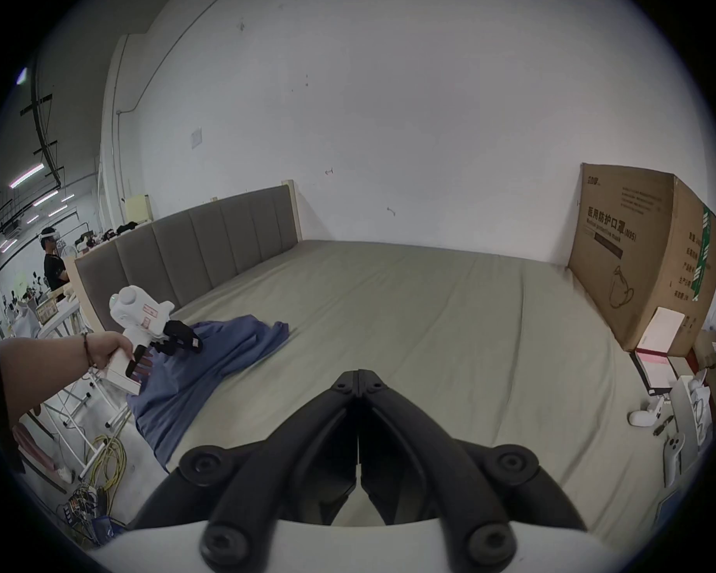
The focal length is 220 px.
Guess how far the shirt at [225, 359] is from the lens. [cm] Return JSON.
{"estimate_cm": 42.6}
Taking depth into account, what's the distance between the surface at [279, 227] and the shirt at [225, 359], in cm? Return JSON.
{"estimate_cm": 86.6}
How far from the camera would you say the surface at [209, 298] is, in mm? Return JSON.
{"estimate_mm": 731}
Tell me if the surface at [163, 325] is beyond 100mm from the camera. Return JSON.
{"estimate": true}
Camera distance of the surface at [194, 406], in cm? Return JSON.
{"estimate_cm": 32.1}
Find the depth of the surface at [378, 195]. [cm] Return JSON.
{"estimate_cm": 102.8}
